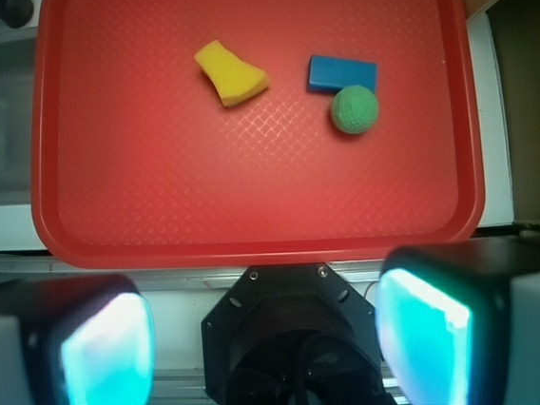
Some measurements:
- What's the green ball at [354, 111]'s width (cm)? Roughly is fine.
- Around 4 cm, I'd say.
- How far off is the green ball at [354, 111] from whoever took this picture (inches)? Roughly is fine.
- That's 10 in.
